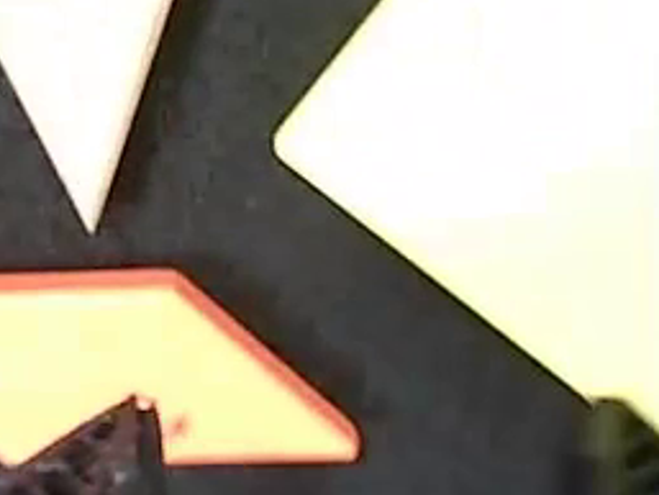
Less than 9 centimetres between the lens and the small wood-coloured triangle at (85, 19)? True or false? false
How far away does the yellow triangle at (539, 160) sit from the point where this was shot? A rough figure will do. 15 centimetres
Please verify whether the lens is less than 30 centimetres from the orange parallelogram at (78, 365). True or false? true
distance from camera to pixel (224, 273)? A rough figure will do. 15 centimetres
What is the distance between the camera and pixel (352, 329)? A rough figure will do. 16 centimetres
